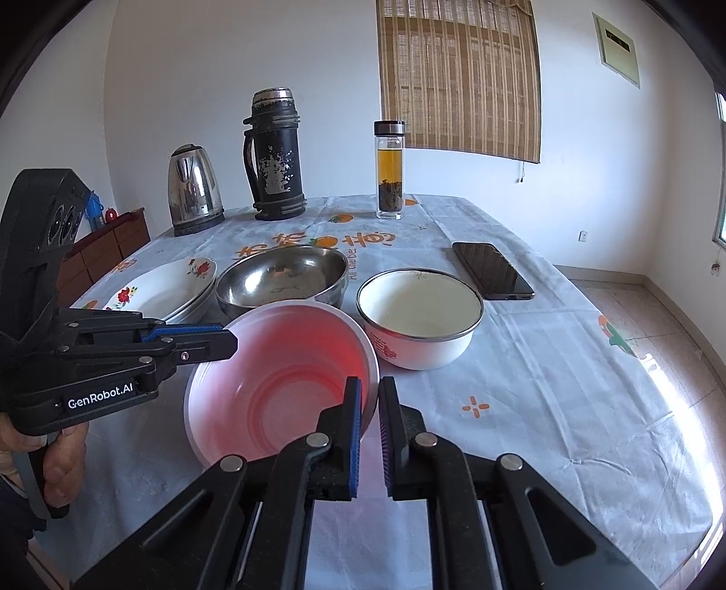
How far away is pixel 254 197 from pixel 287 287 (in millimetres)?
471

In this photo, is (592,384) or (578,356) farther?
(578,356)

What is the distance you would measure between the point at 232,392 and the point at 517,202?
218.0 centimetres

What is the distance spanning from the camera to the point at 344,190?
1790 mm

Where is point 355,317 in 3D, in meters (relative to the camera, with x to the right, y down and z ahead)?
(-0.011, 0.005, 0.285)

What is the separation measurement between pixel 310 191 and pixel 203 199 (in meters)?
1.31

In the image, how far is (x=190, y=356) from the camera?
0.13 metres

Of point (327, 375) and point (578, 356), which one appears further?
point (578, 356)

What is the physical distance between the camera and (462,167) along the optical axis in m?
1.66

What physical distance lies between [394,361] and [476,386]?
0.230 feet

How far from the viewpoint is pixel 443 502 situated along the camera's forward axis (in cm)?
5.2

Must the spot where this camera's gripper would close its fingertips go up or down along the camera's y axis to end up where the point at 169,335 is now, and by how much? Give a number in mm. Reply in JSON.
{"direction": "up", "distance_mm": 24}

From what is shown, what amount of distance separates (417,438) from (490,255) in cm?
38.2

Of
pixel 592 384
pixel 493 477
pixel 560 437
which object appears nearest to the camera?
pixel 493 477

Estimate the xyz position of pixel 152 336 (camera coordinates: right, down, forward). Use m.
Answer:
(-0.126, 0.014, 0.130)

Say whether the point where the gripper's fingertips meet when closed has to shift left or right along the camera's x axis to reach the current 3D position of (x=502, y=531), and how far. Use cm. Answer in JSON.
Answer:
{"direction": "right", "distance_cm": 3.4}

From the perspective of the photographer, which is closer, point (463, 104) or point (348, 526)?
point (348, 526)

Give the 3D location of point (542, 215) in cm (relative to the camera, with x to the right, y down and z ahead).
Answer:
(138.5, -75.7, 176.9)

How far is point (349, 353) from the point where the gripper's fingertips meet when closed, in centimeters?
3.0

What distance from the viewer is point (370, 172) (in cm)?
171.1

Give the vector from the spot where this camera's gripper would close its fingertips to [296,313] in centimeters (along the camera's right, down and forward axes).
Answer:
(-4.3, -3.6, 3.8)

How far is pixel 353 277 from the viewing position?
1.178 feet

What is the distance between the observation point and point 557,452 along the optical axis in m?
0.15

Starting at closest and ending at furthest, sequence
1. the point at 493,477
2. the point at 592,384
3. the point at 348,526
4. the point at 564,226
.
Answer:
the point at 493,477
the point at 348,526
the point at 592,384
the point at 564,226

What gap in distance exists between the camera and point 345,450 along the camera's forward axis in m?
0.08

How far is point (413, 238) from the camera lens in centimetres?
47.1

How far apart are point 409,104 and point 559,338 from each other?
186.2 cm
